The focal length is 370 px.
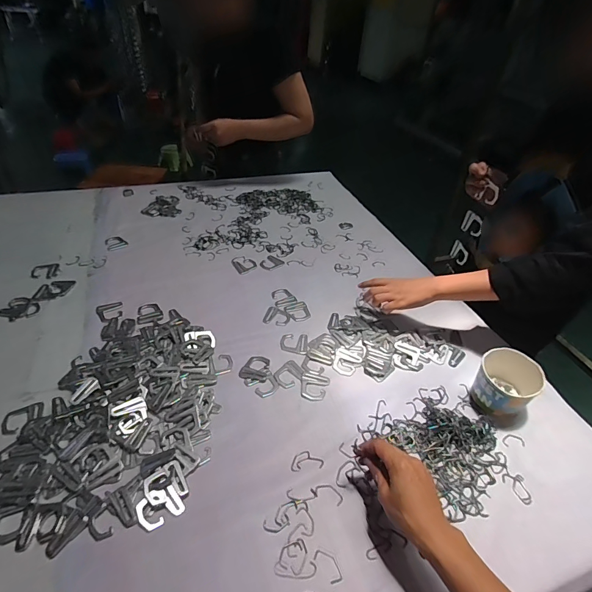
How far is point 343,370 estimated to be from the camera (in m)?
0.666

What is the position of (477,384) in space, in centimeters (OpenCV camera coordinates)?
(30.2, 14.7, 61.9)

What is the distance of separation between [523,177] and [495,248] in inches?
6.93

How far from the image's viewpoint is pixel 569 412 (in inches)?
25.08

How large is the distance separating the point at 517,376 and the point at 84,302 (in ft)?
2.712

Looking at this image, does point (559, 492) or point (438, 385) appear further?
point (438, 385)

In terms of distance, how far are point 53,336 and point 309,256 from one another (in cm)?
57.4

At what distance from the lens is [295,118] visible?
1.148m

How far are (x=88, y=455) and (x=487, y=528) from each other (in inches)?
21.28

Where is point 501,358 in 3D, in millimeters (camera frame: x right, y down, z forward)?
(362, 110, 653)

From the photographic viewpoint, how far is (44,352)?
649 millimetres

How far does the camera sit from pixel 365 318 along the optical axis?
30.55 inches

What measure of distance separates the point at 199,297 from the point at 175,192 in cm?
53.5

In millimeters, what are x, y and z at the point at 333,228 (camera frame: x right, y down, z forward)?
(107, -193, 1065)

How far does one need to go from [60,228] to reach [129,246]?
21.6 centimetres

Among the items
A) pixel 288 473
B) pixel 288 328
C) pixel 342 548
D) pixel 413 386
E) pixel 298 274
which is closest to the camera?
pixel 342 548

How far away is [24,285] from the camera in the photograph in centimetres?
78.6

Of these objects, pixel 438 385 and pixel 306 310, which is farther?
pixel 306 310

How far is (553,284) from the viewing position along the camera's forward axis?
0.637m

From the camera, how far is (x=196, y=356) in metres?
0.657

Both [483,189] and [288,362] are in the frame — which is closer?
[288,362]

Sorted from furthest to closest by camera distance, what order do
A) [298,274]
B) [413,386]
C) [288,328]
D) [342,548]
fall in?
[298,274], [288,328], [413,386], [342,548]

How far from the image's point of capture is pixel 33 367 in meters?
0.625
